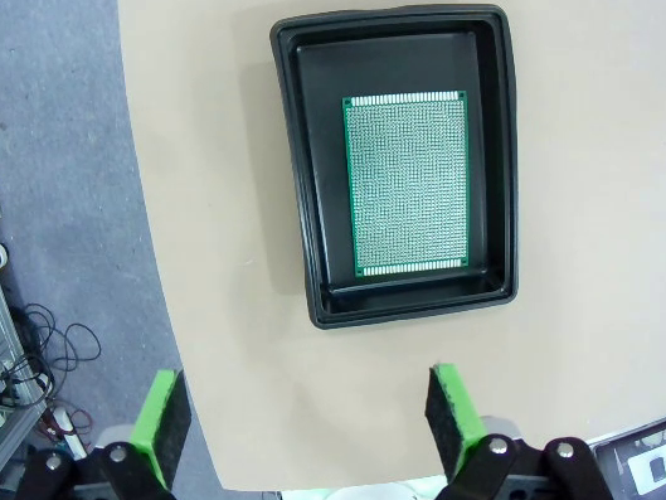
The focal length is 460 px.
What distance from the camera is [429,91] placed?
0.269 metres

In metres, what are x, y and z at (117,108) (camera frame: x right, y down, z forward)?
(-0.573, -0.376, 1.076)

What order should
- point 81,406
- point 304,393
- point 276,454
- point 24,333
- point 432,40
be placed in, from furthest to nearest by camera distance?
point 81,406 → point 24,333 → point 276,454 → point 304,393 → point 432,40

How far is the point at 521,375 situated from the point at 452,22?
27.9cm

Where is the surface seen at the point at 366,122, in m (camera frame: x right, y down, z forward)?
(0.022, -0.079, 0.275)

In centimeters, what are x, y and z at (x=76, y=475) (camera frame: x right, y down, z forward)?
(-6.9, 6.3, 9.9)

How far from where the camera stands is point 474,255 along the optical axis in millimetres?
308

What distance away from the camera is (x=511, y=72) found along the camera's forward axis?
24.1 centimetres

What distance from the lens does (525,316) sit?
1.084ft

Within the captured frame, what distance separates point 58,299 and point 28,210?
301 mm

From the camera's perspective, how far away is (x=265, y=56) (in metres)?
0.261

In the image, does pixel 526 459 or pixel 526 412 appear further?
pixel 526 412

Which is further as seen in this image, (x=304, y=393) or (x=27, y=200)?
(x=27, y=200)

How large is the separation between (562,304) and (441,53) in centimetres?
21.2

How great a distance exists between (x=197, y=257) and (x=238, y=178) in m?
0.064

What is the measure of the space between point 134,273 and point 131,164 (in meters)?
0.325

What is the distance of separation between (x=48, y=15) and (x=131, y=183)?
1.843 feet

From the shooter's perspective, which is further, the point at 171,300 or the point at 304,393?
the point at 304,393

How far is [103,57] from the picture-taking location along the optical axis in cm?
102.6

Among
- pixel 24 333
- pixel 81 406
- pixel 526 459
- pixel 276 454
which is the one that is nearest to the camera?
pixel 526 459

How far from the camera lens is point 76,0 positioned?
96.3 cm

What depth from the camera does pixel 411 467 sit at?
0.382 meters

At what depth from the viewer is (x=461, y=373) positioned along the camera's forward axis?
0.346m
